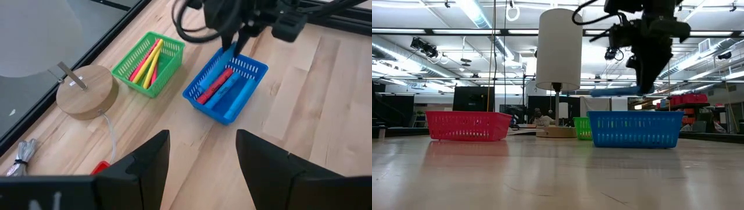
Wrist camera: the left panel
How far is the blue basket at 255,67 beyond where the jaws currently end, along the gripper axis? Measured along the approach axis, the fingertips are short of the blue basket at 255,67 by 31.4cm.
The blue basket at 255,67 sideways from the fingers: how far? I need to move sideways to line up with the blue basket at 255,67, and the move is 13.4cm to the right.
